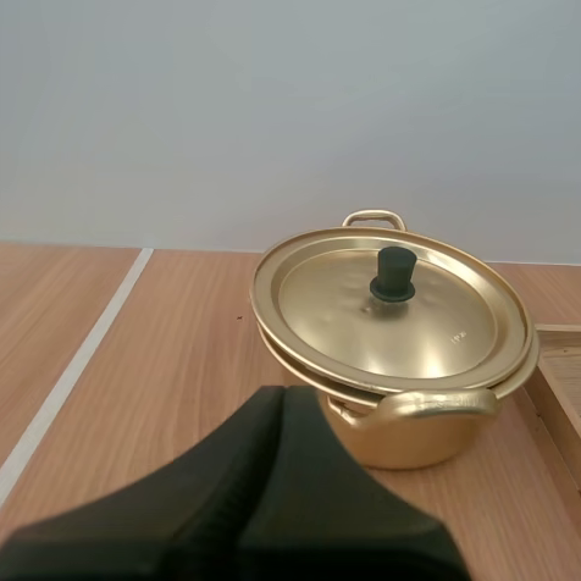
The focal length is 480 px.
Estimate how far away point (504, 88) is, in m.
0.412
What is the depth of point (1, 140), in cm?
42.0
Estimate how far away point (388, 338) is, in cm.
25.8
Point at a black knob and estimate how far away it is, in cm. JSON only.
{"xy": [391, 287], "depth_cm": 27.9}
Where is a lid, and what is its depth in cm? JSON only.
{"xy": [376, 317], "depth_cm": 27.1}
